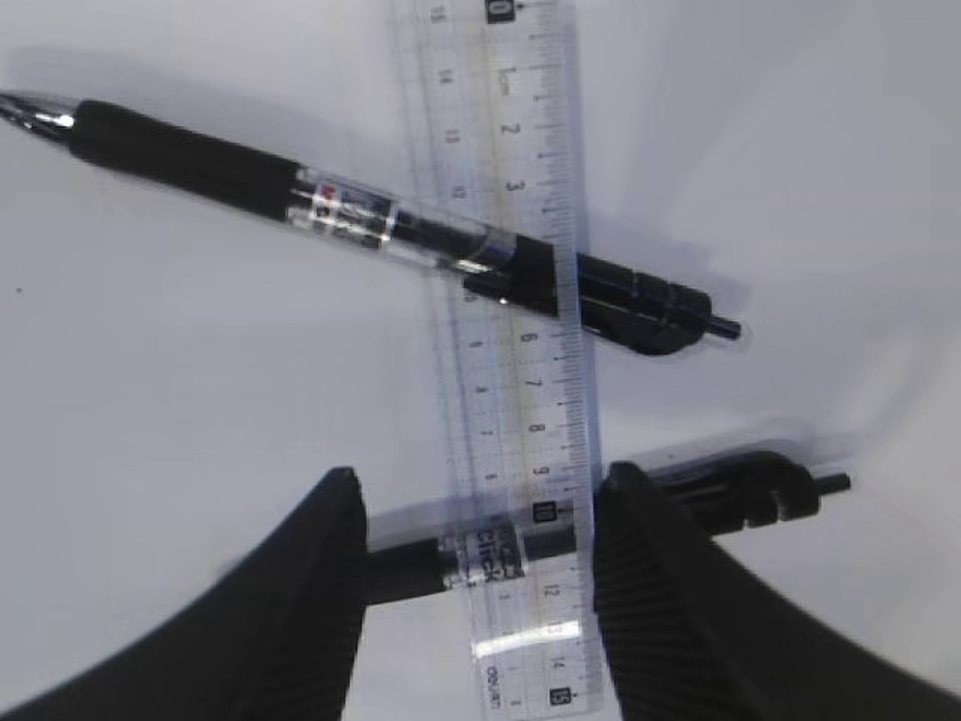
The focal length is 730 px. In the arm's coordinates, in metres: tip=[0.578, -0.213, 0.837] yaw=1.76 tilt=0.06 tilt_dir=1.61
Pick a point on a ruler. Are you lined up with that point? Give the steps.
Ruler: at (512, 346)
Going straight down, the gripper lands at: (461, 373)
Offset right in the picture ≈ 0.010 m
Offset up in the picture ≈ 0.006 m
Picture right, in the arm's axes = (cos(yaw), sin(yaw)) = (cos(1.76), sin(1.76)) = (-0.188, 0.982)
Picture up, in the arm's axes = (-sin(yaw), cos(yaw)) = (-0.982, -0.188)
Move = offset right · picture right + offset up · picture up = 0.010 · (-0.188, 0.982) + 0.006 · (-0.982, -0.188) = (-0.008, 0.009) m
Target = tip + move = (0.578, -0.213) + (-0.008, 0.009) = (0.570, -0.204) m
Length of the move = √((-0.008)² + 0.009²) = 0.012 m
Lined up (within 0.02 m)? 0.012 < 0.02, so yes
